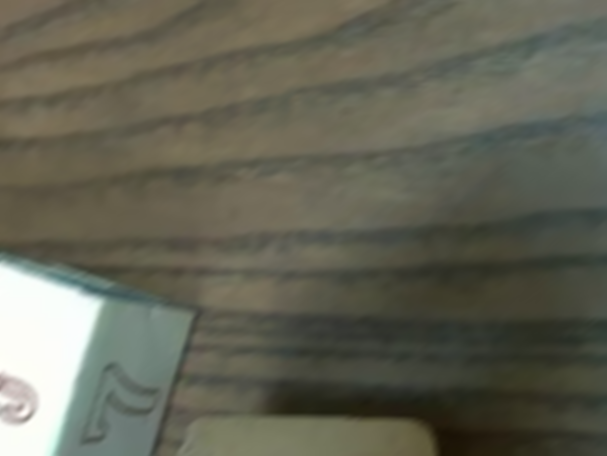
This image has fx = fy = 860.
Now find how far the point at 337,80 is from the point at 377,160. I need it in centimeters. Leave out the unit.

1.5

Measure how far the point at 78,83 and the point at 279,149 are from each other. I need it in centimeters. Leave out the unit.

4.0

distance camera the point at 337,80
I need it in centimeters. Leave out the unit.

13.6

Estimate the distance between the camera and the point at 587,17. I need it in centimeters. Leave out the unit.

12.5

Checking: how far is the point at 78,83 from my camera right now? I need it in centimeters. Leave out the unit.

15.2

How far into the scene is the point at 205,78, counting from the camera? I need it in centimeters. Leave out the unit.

14.4

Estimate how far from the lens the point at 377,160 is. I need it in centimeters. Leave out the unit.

13.2

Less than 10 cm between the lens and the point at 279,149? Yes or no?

no

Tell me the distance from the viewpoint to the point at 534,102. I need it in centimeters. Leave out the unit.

12.5

